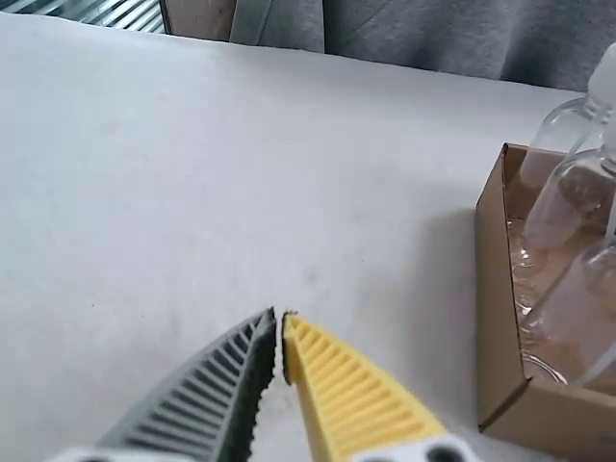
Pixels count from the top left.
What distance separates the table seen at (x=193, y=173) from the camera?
about 310 mm
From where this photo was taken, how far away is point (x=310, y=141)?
about 343 mm
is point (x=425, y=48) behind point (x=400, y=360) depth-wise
yes
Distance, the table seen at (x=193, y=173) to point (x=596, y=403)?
about 264 mm
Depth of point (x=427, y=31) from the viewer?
about 423 mm
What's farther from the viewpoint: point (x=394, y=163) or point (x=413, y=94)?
point (x=413, y=94)
